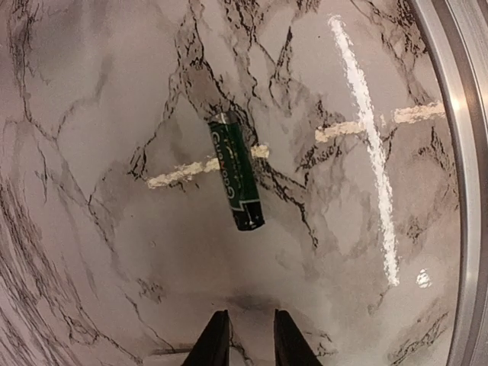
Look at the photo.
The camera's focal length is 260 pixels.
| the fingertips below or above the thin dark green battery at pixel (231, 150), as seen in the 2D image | Below |
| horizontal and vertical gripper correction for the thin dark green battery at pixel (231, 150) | Left 0.7 centimetres, up 6.3 centimetres |
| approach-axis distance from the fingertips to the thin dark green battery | 2.0 centimetres |
